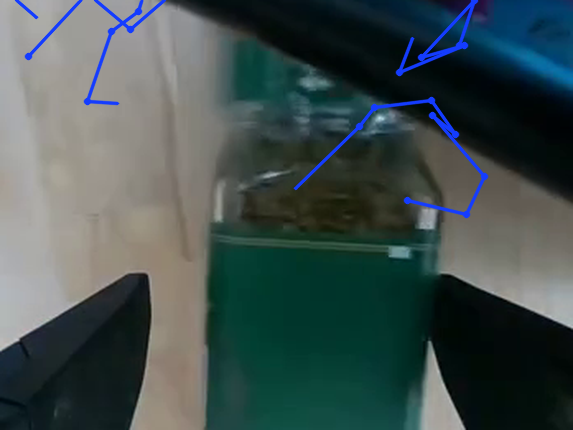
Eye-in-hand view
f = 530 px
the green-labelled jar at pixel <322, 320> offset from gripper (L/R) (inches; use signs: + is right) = +0.2
